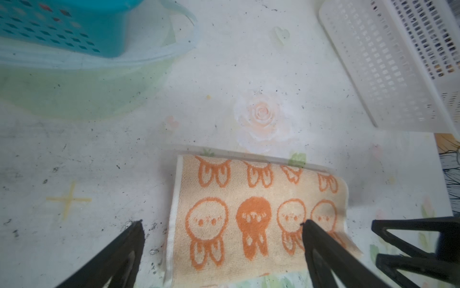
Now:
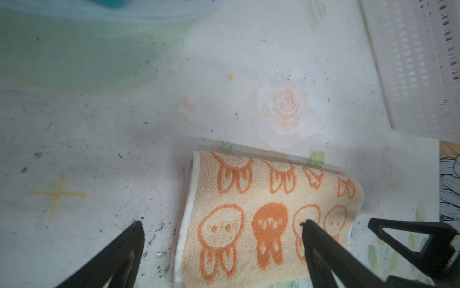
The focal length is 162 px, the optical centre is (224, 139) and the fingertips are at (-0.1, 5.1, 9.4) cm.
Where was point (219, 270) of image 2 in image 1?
[209, 260]
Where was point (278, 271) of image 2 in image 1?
[264, 261]
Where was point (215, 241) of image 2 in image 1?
[203, 234]
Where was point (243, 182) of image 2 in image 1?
[222, 177]
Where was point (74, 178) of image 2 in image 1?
[81, 186]
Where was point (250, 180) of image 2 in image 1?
[228, 175]
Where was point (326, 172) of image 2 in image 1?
[305, 169]
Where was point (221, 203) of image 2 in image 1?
[204, 196]
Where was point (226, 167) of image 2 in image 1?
[205, 164]
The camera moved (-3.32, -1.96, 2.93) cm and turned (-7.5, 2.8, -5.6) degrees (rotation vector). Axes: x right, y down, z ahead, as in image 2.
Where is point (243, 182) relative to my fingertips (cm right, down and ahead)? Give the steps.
In image 1: (222, 177)
Lens distortion: small
With the camera's turn undone = (222, 177) rotated by (7.5, -2.8, 5.6) degrees = (212, 155)
Disparity in x = 212 - 243 = -31 px
Pixels from centre = 212 - 224 = -12 px
Depth = (focal length * move right - pixels from centre * move ahead) / disparity = (162 * (-3.32) - (-12) * 2.93) / (-31) = (-537.84 - (-35.16)) / (-31) = -502.68 / (-31) = 16.2 cm
Right of the camera: about 1.9 cm
Down from the camera: about 4.1 cm
From the fingertips = (right, down, depth) - fingertips = (1.9, 4.1, 16.2) - (-0.1, 5.1, 9.4) = (2.0, -1.0, 6.8) cm
Would the fingertips close on that exact spot? no
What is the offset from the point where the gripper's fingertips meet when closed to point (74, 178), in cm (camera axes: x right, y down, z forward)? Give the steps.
In image 1: (81, 186)
Lens distortion: small
With the camera's turn undone = (81, 186) rotated by (7.5, -2.8, 5.6) degrees = (67, 151)
Disparity in y = 151 - 178 = -27 px
Pixels from centre = 151 - 139 = 12 px
Depth = (focal length * move down - pixels from centre * move ahead) / disparity = (162 * (-1.96) - 12 * 2.93) / (-27) = (-317.52 - 35.16) / (-27) = -352.68 / (-27) = 13.1 cm
Right of the camera: about -12.2 cm
Down from the camera: about 3.0 cm
From the fingertips = (right, down, depth) - fingertips = (-12.2, 3.0, 13.1) - (-0.1, 5.1, 9.4) = (-12.1, -2.1, 3.7) cm
Would the fingertips close on that exact spot? no
